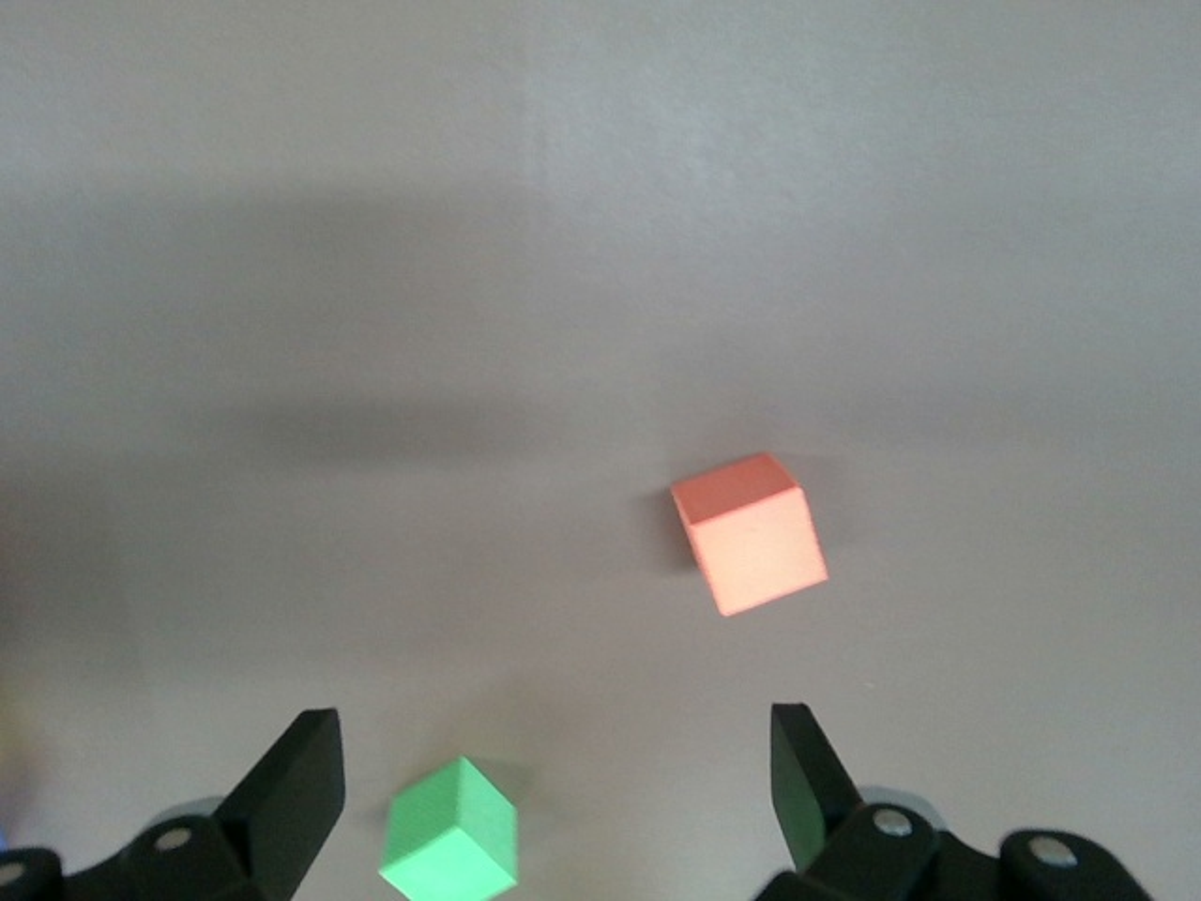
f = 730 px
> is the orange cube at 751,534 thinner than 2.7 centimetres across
no
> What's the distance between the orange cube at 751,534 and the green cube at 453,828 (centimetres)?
My estimate is 25.6 centimetres.
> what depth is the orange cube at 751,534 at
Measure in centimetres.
Roughly 38.9 centimetres from the viewpoint.
